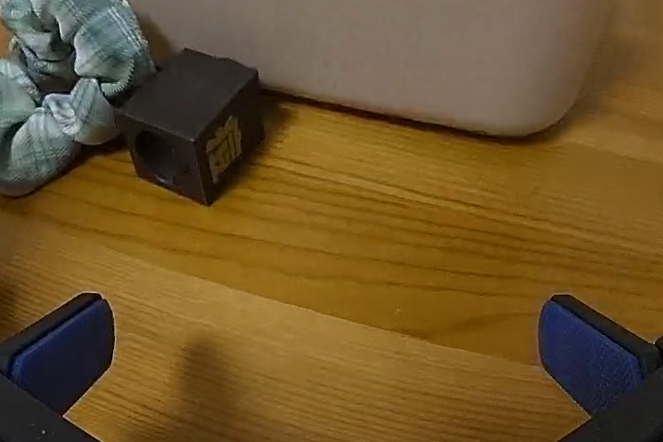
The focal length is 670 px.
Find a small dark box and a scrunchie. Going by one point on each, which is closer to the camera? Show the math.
Small dark box: at (190, 125), depth ≈ 20.9 cm
Scrunchie: at (36, 104), depth ≈ 24.3 cm
Depths: 20.9 < 24.3
Answer: small dark box
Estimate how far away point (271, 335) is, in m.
0.191
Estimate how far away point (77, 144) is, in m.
0.234
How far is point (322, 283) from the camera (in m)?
0.204
